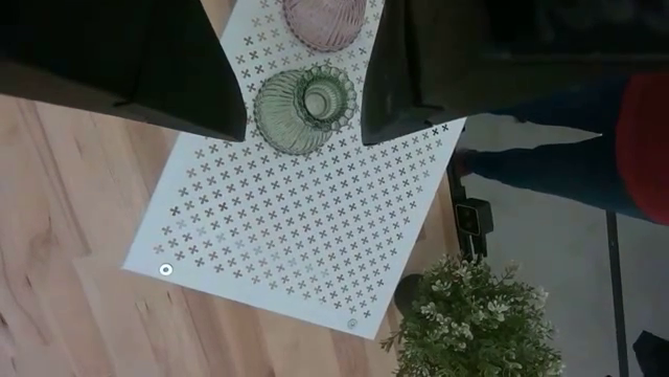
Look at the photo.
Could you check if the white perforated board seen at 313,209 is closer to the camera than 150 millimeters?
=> no
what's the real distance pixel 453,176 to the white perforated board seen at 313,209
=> roughly 296 millimeters
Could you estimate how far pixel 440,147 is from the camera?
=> roughly 325 millimeters
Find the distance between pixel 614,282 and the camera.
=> roughly 1884 millimeters
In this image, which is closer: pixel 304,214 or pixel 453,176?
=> pixel 304,214
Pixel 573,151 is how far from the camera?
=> roughly 862 millimeters
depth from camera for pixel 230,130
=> roughly 98 millimeters
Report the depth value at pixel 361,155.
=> roughly 302 millimeters
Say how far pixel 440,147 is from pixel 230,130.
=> roughly 263 millimeters
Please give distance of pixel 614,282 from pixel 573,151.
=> roughly 1533 millimeters
